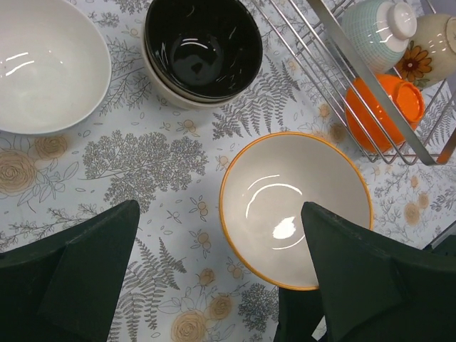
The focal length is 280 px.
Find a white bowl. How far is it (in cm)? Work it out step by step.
Position in the image: (286, 170)
Endpoints: (241, 260), (341, 151)
Size in the image = sqrt((341 - 241)^2 + (260 - 151)^2) = 148 px
Real size ≈ 10.9 cm
Distance = focal length * real size / size in the image = 280 * 10.9 / 148 = 20.6 cm
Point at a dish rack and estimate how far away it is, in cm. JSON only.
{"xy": [331, 71], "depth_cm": 42.5}
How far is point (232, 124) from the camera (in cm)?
34.8
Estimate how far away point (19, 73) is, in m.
0.247
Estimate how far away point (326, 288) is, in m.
0.115
